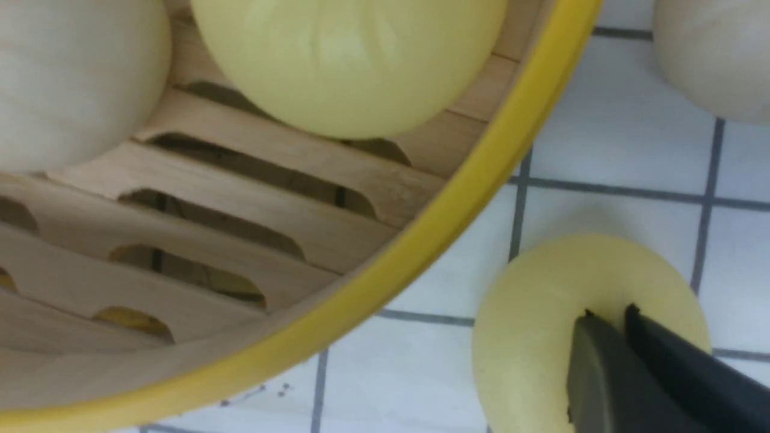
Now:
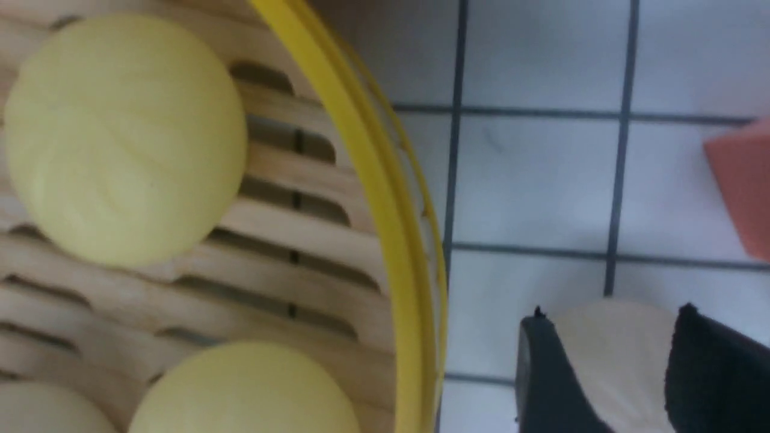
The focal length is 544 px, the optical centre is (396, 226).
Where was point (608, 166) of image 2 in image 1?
out of view
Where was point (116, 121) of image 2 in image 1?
out of view
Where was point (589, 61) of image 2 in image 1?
out of view
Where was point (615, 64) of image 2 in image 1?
out of view
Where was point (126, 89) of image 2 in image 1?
out of view
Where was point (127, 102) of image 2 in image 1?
out of view
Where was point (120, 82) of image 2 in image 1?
out of view
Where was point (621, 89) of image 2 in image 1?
out of view
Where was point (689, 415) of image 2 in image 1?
on the gripper
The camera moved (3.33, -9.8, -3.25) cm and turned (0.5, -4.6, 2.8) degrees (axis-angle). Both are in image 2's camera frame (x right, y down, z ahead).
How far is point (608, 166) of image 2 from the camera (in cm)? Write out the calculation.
Match in image 1: out of view, so can't triangulate
Depth by eye ≈ 16.1 cm
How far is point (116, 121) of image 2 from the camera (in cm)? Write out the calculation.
Match in image 1: out of view, so can't triangulate
Depth by eye ≈ 11.3 cm
